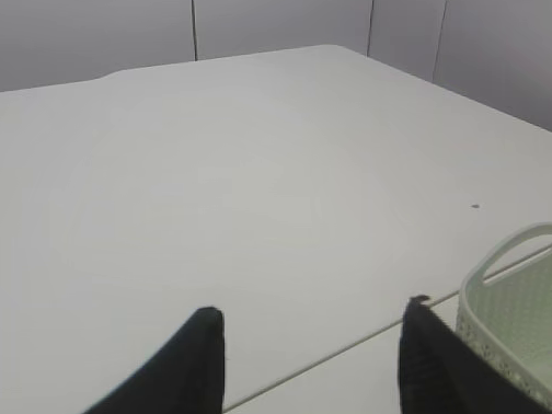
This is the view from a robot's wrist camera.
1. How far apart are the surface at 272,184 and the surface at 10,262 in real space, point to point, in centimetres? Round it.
24 cm
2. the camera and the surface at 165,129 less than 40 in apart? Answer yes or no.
yes
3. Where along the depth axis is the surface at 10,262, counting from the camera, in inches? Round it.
17 in
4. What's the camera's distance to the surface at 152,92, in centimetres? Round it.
74 cm
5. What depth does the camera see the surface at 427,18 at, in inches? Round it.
35 in
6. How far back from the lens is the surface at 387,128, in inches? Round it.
26 in
